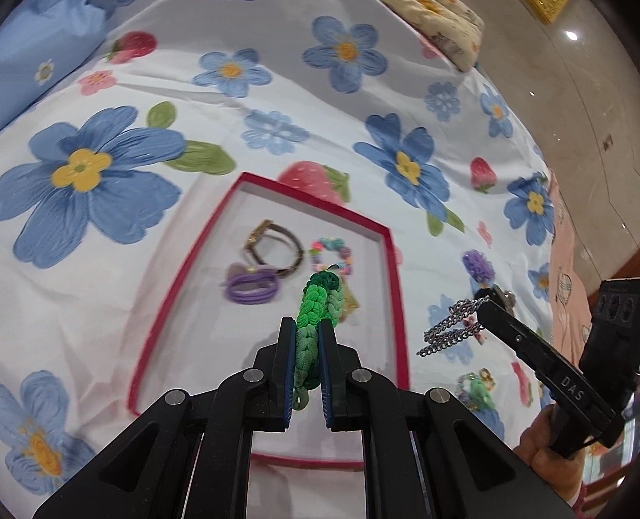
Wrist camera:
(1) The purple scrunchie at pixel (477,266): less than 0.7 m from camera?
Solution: yep
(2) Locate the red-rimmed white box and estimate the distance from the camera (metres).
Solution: (184,274), 0.19 m
